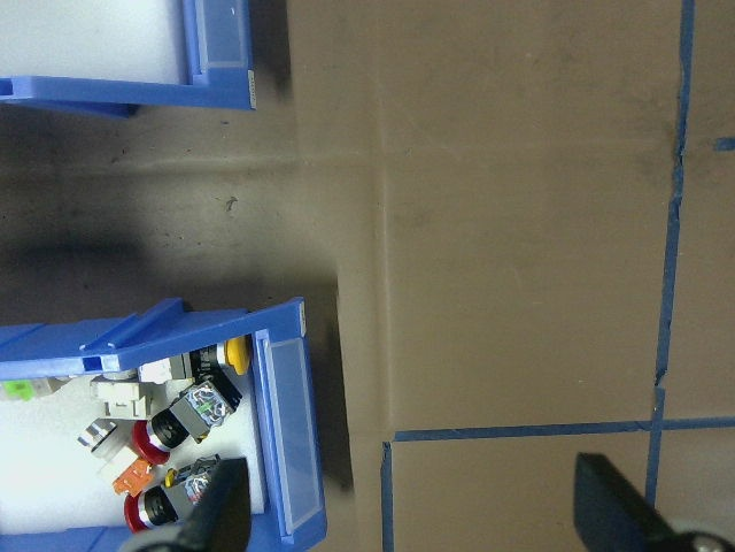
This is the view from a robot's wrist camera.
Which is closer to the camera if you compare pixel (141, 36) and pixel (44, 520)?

Comparing pixel (141, 36) and pixel (44, 520), the smaller distance from the camera belongs to pixel (141, 36).

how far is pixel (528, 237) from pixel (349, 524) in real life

Measured in 3D, the distance from pixel (349, 524) to pixel (528, 237) is 0.299 m.

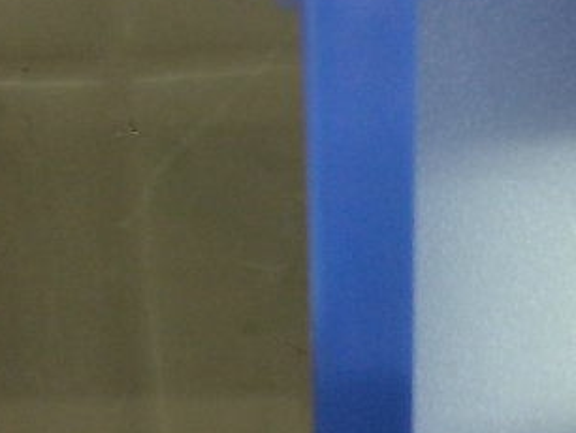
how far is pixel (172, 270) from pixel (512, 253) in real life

Measured in 3D, the distance from pixel (512, 253) to pixel (172, 270) is 0.189 m.

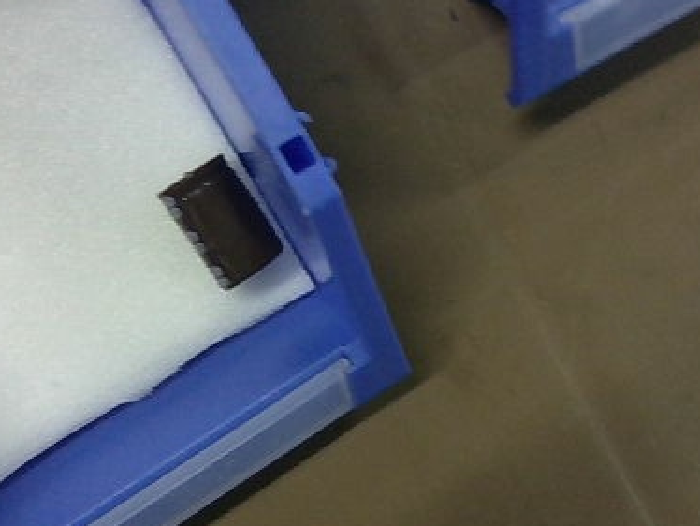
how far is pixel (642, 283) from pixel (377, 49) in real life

Measured in 3D, the distance from pixel (377, 49) to pixel (642, 283) is 0.172 m.

